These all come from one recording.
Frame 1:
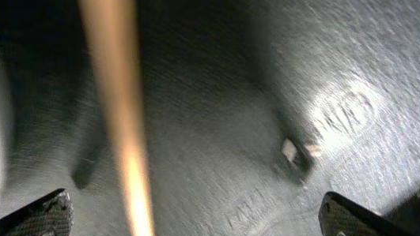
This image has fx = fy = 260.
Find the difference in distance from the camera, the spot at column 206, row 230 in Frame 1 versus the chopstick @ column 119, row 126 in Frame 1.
My estimate is 3.6 cm.
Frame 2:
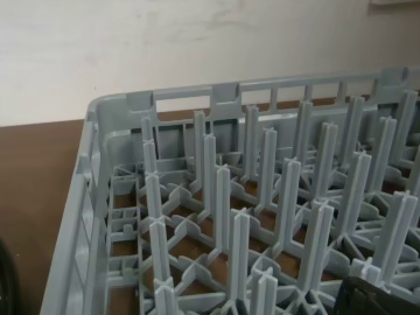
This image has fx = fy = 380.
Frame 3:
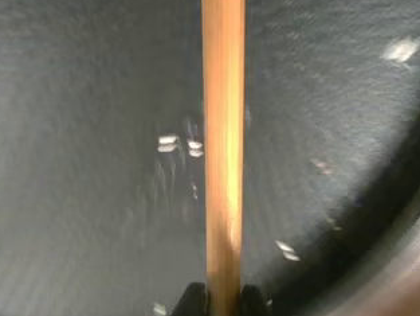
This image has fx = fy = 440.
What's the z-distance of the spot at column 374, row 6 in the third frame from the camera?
It's about 12.6 cm away.
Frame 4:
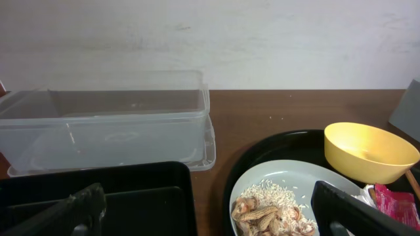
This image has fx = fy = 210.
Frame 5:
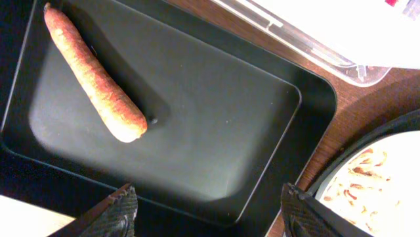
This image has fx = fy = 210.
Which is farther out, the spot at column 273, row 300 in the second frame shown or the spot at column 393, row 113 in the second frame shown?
I'd go with the spot at column 393, row 113 in the second frame shown.
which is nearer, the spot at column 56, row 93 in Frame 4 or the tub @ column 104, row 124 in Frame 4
Pretty sure it's the tub @ column 104, row 124 in Frame 4.
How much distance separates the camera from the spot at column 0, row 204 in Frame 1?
It's 10.0 cm away.
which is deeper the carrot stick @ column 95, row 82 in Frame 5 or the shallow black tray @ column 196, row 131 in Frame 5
The shallow black tray, it's more distant.
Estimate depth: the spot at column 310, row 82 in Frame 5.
About 18.0 cm from the camera.
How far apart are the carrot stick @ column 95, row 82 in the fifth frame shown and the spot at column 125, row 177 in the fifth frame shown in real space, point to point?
approx 9.6 cm
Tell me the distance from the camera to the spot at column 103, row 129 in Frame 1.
That's 8.5 cm.
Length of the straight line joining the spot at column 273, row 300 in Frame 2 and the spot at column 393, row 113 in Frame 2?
Roughly 32.7 cm.
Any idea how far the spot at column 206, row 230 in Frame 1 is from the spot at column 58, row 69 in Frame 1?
Roughly 9.4 cm in a straight line.
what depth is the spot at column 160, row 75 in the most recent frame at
Estimated at 19.6 cm.
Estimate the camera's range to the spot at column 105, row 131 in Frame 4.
29.3 cm, roughly.
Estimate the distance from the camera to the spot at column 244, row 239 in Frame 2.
Around 25.7 cm.
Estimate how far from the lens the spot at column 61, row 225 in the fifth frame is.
About 22.2 cm.
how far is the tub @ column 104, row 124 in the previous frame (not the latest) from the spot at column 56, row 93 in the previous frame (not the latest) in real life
The distance is about 27.0 cm.
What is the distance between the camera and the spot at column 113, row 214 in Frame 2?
Roughly 36.7 cm.
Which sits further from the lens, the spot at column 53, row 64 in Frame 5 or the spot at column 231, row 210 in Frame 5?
It would be the spot at column 231, row 210 in Frame 5.
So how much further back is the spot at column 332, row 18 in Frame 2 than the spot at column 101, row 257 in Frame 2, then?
Approximately 31.4 cm.
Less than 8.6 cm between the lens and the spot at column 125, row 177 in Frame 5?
No
